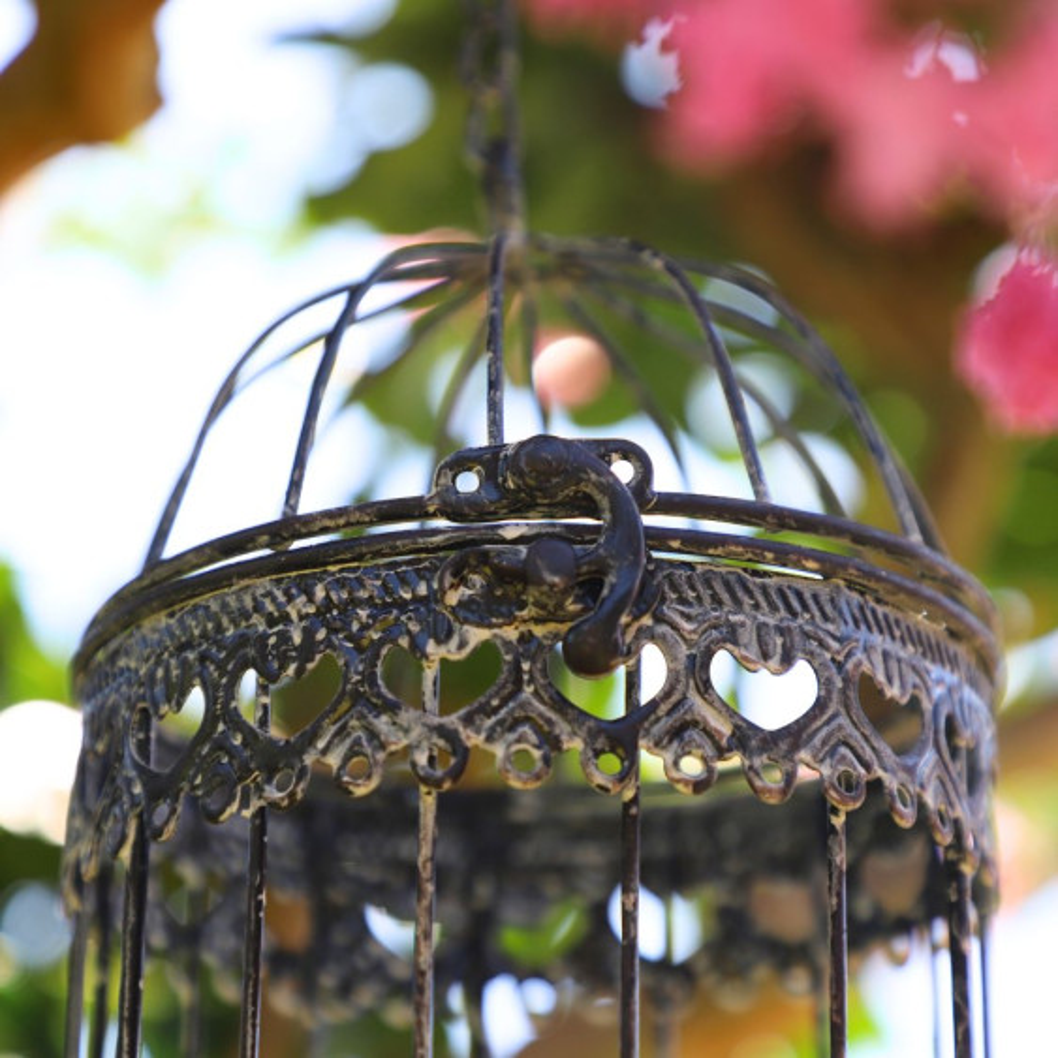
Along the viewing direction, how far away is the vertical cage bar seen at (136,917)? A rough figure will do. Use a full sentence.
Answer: The camera is separated from the vertical cage bar seen at (136,917) by 422 mm.
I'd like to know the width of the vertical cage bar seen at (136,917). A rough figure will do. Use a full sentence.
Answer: The width across the vertical cage bar seen at (136,917) works out to 3 mm.
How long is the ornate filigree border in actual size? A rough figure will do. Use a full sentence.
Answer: The maximum extent of the ornate filigree border is roughly 134 mm.
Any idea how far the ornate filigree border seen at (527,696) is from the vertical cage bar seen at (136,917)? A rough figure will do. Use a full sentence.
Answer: As the crow flies, the ornate filigree border seen at (527,696) to the vertical cage bar seen at (136,917) is 78 mm.
